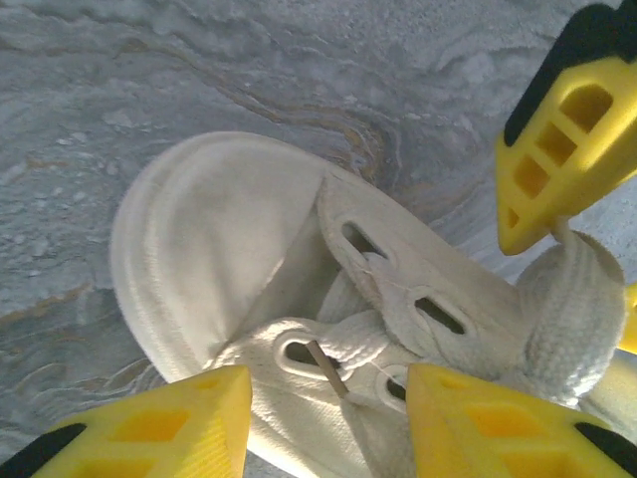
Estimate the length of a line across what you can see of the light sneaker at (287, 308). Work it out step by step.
Physical size ≈ 12.7 cm
Edges: (111, 257), (581, 395)
Size in the image = sqrt((581 - 111)^2 + (395 - 257)^2) = 490 px
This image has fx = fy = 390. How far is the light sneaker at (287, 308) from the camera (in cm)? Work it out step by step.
Depth = focal length * physical size / size in the image = 390 * 12.7 / 490 = 10.1 cm
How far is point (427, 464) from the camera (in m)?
0.08
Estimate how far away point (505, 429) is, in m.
0.07
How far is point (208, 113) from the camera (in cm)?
16.8
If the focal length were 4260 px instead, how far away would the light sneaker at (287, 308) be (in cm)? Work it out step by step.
Depth = focal length * physical size / size in the image = 4260 * 12.7 / 490 = 110.4 cm
